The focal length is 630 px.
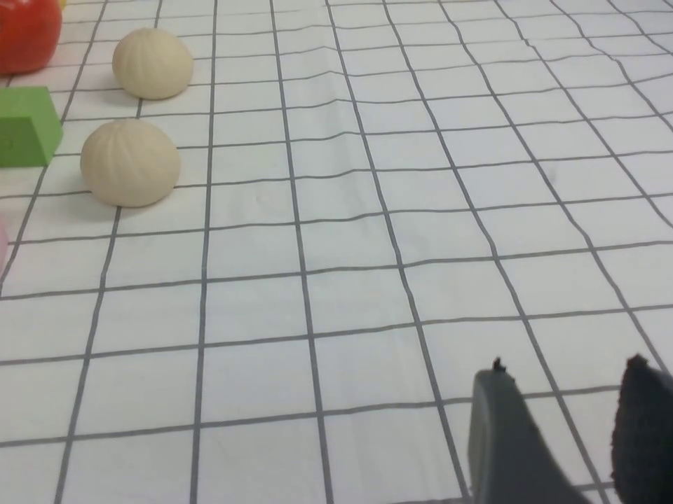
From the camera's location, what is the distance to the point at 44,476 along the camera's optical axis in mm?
234

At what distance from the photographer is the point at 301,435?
0.249m

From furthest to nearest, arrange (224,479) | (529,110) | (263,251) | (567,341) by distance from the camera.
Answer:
(529,110) > (263,251) > (567,341) > (224,479)

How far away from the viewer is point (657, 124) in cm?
41.1

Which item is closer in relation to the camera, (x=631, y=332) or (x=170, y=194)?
(x=631, y=332)

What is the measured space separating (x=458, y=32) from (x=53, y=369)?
39.2cm

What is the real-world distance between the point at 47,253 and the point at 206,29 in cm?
26.4

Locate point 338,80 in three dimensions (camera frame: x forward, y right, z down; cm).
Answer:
(45.3, 0.1, -12.1)

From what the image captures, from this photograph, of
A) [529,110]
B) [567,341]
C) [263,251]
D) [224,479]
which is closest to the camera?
[224,479]

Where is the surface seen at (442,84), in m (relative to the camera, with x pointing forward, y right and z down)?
(0.448, 0.073, -0.117)

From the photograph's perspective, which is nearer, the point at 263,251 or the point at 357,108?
the point at 263,251

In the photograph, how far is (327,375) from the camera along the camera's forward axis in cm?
27.0

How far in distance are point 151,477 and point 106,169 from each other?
0.551 feet

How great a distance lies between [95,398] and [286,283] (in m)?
0.101

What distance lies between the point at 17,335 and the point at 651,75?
1.421 feet

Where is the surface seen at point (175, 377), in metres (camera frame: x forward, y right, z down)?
(0.267, -0.068, 0.054)

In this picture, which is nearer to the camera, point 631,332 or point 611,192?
point 631,332

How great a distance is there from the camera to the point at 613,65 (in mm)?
467

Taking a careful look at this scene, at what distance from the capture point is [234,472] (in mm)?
237

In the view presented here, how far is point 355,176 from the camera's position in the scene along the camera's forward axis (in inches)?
14.61

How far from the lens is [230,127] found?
40.9 cm

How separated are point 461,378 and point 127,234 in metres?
0.186

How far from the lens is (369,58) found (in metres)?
0.476
